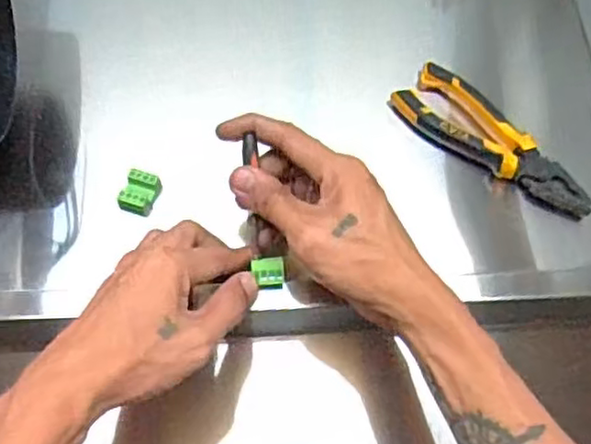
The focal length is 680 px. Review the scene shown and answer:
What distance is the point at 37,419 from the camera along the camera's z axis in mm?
326

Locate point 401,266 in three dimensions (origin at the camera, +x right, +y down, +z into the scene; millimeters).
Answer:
(59, 25, 383)

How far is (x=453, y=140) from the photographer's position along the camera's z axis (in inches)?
19.81

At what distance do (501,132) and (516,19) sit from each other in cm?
25.5

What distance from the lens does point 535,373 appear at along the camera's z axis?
0.709 m

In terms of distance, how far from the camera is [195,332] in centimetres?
37.6

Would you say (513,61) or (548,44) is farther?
(513,61)

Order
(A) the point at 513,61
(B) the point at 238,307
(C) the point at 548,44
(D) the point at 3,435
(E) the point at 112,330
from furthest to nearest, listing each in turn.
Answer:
(A) the point at 513,61, (C) the point at 548,44, (B) the point at 238,307, (E) the point at 112,330, (D) the point at 3,435

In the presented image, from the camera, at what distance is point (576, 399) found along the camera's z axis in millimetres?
679

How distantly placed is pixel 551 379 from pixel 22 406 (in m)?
0.542

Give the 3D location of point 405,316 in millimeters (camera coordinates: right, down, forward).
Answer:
(61, 53, 382)

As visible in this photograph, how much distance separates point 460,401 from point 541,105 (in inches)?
15.18

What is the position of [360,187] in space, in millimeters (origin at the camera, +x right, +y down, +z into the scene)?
(38, -21, 401)

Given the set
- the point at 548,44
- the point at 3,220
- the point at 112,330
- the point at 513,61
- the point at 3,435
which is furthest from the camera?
the point at 513,61

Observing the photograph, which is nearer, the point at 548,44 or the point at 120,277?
the point at 120,277

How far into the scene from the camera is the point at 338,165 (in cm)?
40.7

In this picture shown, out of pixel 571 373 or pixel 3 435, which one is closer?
pixel 3 435

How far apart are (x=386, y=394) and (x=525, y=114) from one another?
0.318 metres

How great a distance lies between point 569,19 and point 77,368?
0.492 metres

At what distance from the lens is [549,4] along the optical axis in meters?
0.626

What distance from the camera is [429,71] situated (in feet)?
1.728

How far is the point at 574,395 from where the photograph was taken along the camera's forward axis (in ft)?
2.231

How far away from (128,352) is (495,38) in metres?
0.595
